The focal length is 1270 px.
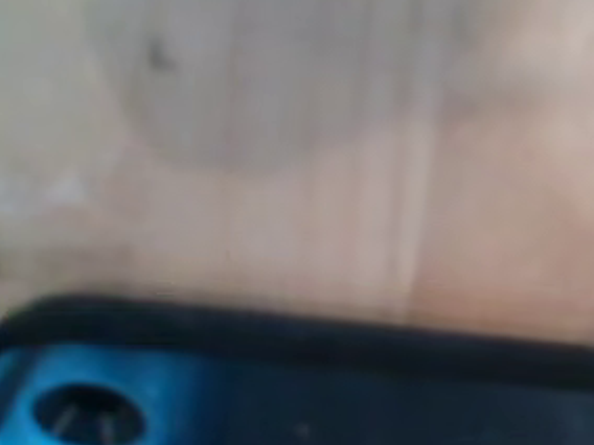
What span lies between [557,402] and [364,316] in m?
0.02

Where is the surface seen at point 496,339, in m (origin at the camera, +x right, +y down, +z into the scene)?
(0.021, 0.013, 0.134)

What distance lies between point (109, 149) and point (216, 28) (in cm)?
1.8

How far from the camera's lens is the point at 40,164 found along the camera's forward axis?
0.12 meters

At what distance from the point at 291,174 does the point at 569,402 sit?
0.132 ft

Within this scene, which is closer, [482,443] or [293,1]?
[293,1]

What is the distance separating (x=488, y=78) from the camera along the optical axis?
11.0 cm

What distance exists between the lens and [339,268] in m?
0.13

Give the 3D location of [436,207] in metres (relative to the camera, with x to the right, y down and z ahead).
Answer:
(0.013, -0.001, 0.122)

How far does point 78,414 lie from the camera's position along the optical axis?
0.469ft

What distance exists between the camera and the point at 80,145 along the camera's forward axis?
12.1 centimetres

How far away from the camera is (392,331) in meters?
0.14

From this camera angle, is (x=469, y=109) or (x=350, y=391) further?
(x=350, y=391)

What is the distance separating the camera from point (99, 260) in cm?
13.2

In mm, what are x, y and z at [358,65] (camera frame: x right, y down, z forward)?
(5, -14, 111)

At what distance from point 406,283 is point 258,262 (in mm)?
15

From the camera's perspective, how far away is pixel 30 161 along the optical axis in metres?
0.12

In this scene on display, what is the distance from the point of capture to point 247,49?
0.364ft

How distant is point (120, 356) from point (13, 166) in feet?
0.08

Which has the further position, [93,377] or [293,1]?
[93,377]
